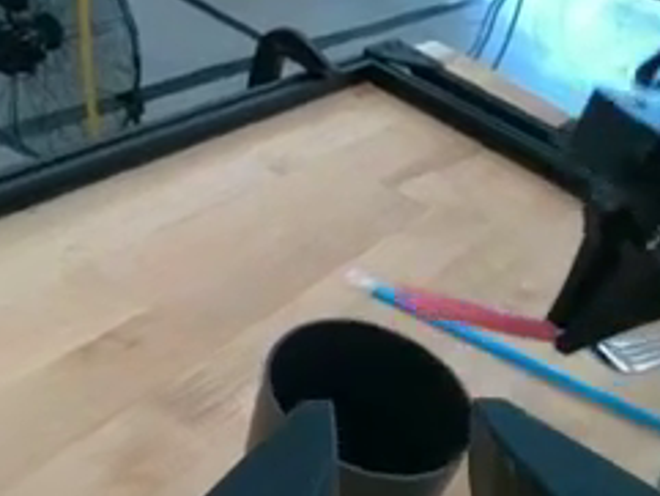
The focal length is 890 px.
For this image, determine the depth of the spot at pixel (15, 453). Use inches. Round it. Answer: The spot at pixel (15, 453) lies at roughly 16 inches from the camera.
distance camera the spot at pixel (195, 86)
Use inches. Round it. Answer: Looking through the camera, the spot at pixel (195, 86) is about 110 inches away.
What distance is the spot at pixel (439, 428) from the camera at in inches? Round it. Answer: Relative to the camera, the spot at pixel (439, 428) sits at a depth of 13 inches.
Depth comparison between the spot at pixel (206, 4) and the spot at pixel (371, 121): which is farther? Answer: Of the pair the spot at pixel (206, 4) and the spot at pixel (371, 121), the one farther out is the spot at pixel (206, 4).
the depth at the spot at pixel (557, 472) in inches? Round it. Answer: The camera sees the spot at pixel (557, 472) at a depth of 3 inches.
